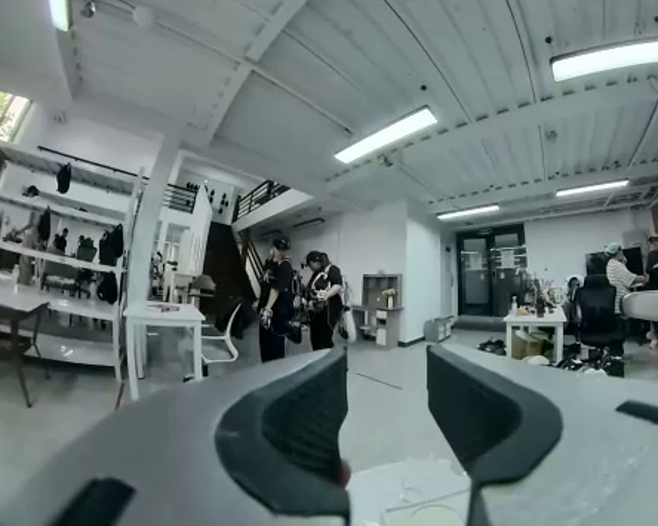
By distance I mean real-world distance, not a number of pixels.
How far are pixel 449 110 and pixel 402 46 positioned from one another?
0.891 meters

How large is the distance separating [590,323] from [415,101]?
340.7 cm

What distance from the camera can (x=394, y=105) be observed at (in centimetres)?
188.0

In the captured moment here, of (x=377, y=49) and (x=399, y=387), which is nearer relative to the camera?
(x=377, y=49)

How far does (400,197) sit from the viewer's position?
404.5 centimetres

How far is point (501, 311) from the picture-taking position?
4199mm

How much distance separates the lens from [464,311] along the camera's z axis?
4861mm

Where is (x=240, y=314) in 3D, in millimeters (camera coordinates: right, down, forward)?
(-799, 466, 2048)

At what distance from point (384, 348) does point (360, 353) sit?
18.55 inches

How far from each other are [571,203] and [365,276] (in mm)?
4825

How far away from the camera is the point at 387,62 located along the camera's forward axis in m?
1.400

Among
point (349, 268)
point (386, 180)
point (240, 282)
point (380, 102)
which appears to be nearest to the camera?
point (380, 102)

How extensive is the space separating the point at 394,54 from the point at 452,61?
1.604 ft

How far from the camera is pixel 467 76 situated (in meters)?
1.291

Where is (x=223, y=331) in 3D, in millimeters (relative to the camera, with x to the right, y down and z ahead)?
(-949, 602, 1983)

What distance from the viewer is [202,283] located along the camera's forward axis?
4.147 m

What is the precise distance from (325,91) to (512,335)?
126.56 inches

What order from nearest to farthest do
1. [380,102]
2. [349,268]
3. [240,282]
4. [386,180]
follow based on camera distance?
[380,102], [386,180], [349,268], [240,282]

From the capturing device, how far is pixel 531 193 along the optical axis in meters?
2.745

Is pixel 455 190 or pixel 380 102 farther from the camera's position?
pixel 455 190

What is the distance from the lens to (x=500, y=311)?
4.224 metres

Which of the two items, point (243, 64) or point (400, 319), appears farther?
point (400, 319)

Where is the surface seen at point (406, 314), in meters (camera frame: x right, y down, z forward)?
(1.309, 0.925, 3.695)
